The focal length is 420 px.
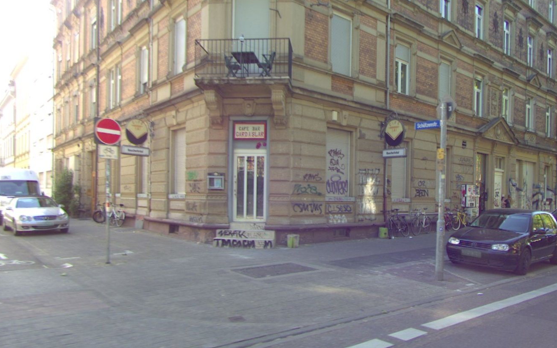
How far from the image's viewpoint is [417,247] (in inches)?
488

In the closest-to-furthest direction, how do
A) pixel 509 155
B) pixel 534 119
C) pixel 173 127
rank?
pixel 173 127 → pixel 509 155 → pixel 534 119

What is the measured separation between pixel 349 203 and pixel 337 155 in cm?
165

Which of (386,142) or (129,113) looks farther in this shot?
(129,113)

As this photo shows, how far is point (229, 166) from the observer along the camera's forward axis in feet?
43.4

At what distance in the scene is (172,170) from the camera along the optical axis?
1563 centimetres

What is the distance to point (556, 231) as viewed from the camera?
408 inches

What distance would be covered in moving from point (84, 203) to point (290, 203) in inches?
675

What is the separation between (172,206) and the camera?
15302 mm

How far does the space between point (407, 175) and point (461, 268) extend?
26.6ft

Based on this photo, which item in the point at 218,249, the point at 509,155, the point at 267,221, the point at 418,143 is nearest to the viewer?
the point at 218,249

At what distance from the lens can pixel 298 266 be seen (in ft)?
29.6

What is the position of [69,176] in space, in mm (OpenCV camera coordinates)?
(-13230, 186, 27583)

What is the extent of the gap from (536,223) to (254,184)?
7.80 metres

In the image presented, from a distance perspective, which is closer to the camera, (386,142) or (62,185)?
(386,142)

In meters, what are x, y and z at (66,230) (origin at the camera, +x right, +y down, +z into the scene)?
(-8.31, 2.15, 16.98)

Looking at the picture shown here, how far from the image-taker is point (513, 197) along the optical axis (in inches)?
835

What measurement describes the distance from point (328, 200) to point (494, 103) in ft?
42.5

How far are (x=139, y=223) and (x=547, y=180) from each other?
986 inches

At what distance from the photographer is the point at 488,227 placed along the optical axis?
9.79m

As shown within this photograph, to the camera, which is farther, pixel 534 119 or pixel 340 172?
pixel 534 119

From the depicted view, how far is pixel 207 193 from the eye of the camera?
1317cm

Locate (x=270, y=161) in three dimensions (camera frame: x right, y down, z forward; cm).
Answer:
(-23, -36, 1294)
